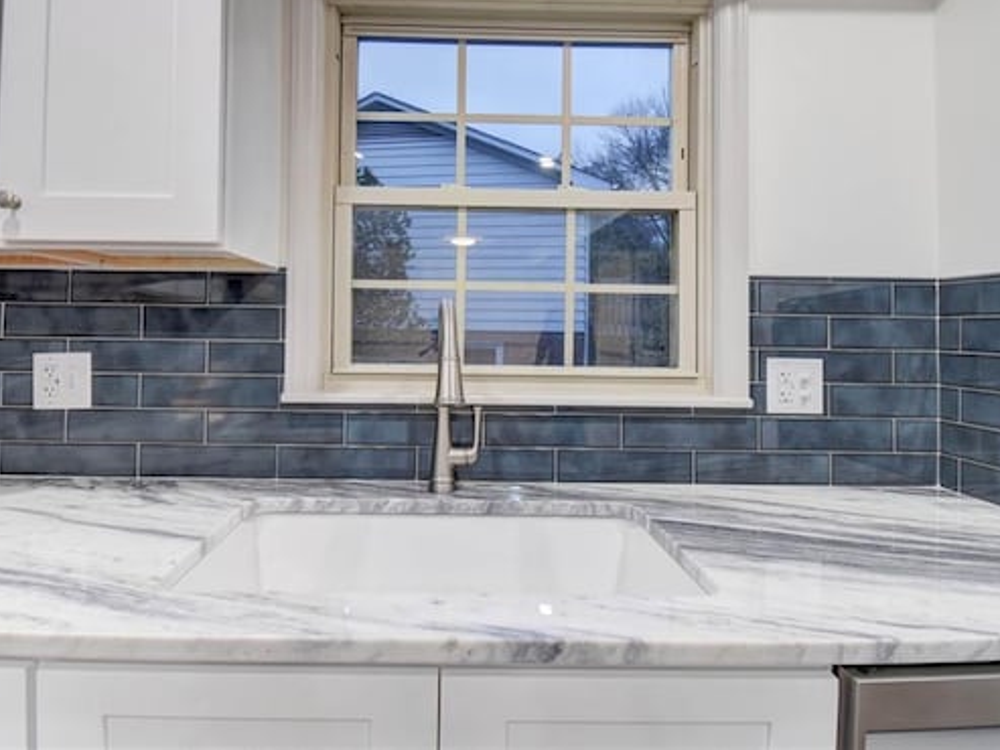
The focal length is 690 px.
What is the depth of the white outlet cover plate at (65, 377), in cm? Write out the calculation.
Edge pixels: (31, 381), (92, 381)
Real span: about 12.9 cm
Apparent span = 92 - 31 = 61 px
Distance from the camera = focal length * real span / apparent span = 690 * 12.9 / 61 = 145.9 cm
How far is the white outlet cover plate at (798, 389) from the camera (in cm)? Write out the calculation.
Edge pixels: (765, 385), (824, 385)
Real span: about 12.4 cm
Apparent span = 824 - 765 = 59 px
Distance from the camera = focal length * real span / apparent span = 690 * 12.4 / 59 = 145.0 cm
